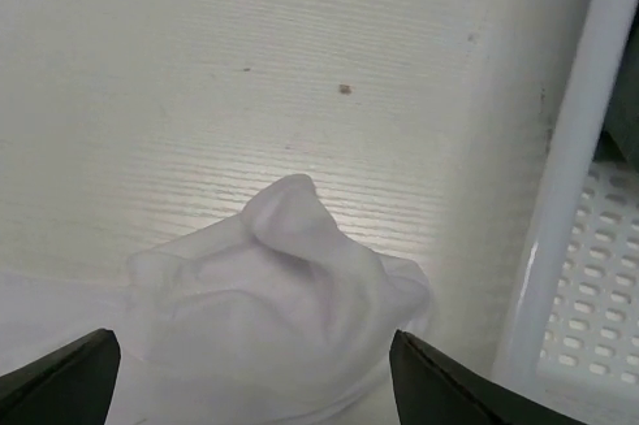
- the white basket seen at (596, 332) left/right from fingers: 17.0 centimeters to the right
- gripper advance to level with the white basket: 6.5 centimeters
